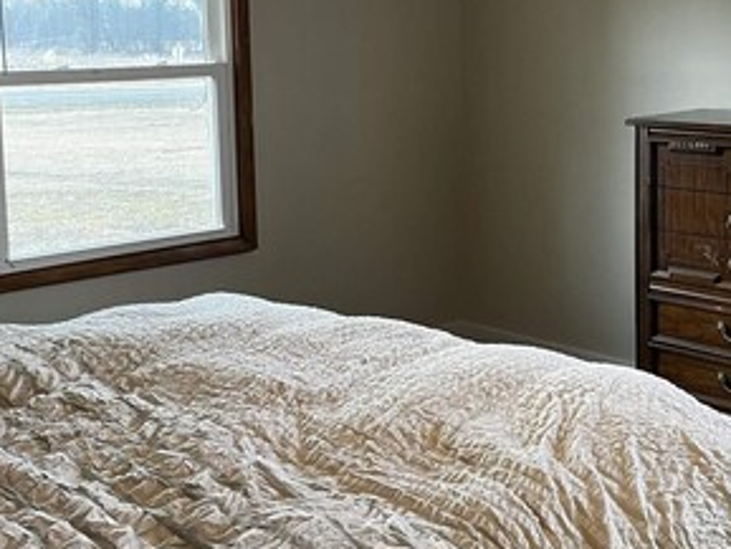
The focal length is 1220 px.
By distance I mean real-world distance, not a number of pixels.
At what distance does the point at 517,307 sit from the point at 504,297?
8 centimetres

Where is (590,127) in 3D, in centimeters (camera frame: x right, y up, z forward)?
(89, 58, 475)

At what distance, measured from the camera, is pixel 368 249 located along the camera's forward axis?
501 cm

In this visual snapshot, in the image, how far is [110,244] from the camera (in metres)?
4.27

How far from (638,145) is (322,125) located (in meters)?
1.36

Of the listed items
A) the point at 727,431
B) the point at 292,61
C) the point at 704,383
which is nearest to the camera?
the point at 727,431

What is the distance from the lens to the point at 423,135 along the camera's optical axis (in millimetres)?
5131

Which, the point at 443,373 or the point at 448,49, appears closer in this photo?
the point at 443,373

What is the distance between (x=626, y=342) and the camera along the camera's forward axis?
4.79 metres

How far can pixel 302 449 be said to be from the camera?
2.08m

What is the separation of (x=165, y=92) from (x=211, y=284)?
717 millimetres

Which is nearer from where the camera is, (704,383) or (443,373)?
(443,373)

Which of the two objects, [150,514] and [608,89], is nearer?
[150,514]

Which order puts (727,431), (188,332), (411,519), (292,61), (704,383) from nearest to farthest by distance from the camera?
(411,519) → (727,431) → (188,332) → (704,383) → (292,61)

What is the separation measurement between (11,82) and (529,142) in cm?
209

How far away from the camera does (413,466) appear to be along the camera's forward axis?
1.97 metres

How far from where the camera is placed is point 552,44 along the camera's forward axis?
15.8 feet

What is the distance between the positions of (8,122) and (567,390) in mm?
2409

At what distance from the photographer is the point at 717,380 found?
3.85 meters

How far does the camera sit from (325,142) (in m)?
4.79

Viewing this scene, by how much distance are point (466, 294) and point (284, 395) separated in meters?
3.11

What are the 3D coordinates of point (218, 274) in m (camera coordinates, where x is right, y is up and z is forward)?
(-0.53, 0.00, 4.53)

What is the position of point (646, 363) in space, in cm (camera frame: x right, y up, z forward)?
(93, -29, 404)
